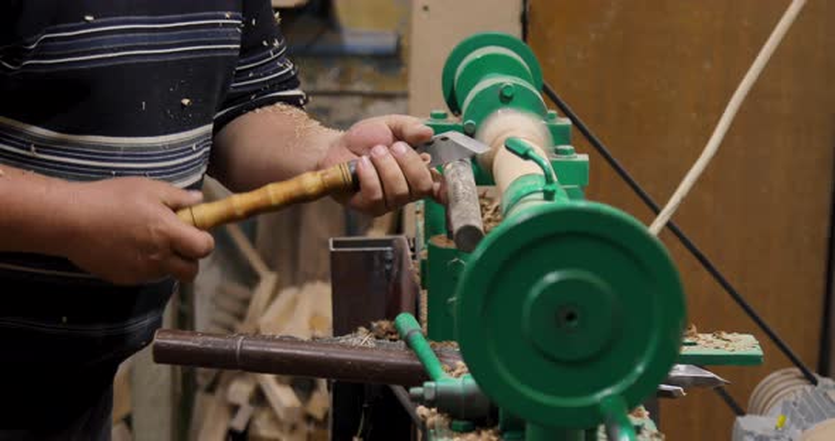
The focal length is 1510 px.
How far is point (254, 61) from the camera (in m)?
1.761
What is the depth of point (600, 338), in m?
1.129
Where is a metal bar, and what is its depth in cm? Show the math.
Position in the image: (292, 358)
Endpoints: (153, 347), (459, 361)
Size in pixels = √((459 - 153)² + (361 - 347)²) = 306 px
Actual size ≈ 29.0 cm
Depth = focal length · actual size / size in pixels = 1510 · 29.0 / 306 = 143.1 cm
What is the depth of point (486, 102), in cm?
173.1
